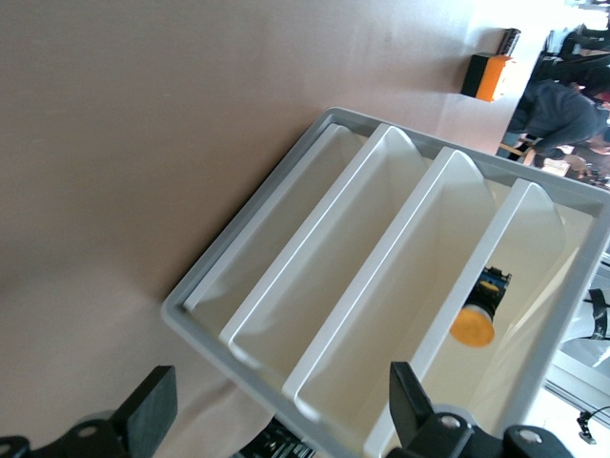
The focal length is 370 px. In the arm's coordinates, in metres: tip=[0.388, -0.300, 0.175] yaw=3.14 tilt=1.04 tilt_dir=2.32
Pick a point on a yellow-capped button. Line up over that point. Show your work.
Yellow-capped button: at (475, 320)
Where the gripper would land: (87, 208)
Offset right in the picture ≈ 0.166 m
Offset up in the picture ≈ -0.108 m
Picture right, in the arm's axes = (cos(yaw), sin(yaw)) = (cos(3.14), sin(3.14)) = (-1.000, 0.002)
Picture up, in the arm's axes = (-sin(yaw), cos(yaw)) = (-0.002, -1.000)
Move = offset right × picture right + offset up × picture up = 0.166 × (-1.000, 0.002) + (-0.108) × (-0.002, -1.000) = (-0.166, 0.108) m
New position = tip + move = (0.388, -0.300) + (-0.166, 0.108) = (0.222, -0.192) m
Distance to move = √((-0.166)² + 0.108²) = 0.198 m
Lined up already (within 0.02 m)? 0.198 ≥ 0.02, so no
